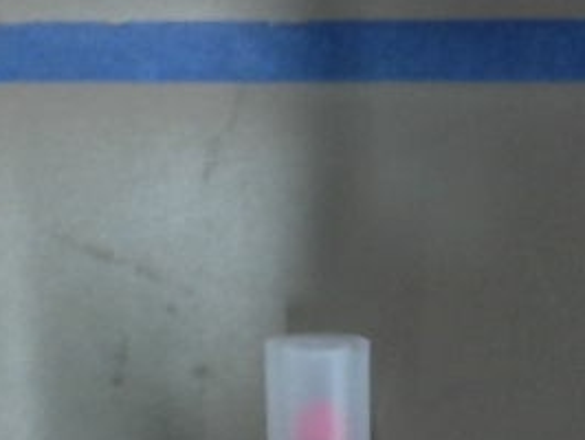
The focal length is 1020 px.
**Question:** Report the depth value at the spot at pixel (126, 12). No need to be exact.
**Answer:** I'd say 17 cm.

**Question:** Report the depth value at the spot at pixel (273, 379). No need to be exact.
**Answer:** I'd say 16 cm.

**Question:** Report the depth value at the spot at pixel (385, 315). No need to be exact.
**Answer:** I'd say 18 cm.

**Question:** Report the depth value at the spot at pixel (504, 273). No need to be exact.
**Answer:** I'd say 17 cm.

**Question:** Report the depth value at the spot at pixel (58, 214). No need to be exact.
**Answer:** I'd say 18 cm.

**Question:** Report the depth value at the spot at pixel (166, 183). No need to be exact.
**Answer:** I'd say 18 cm.

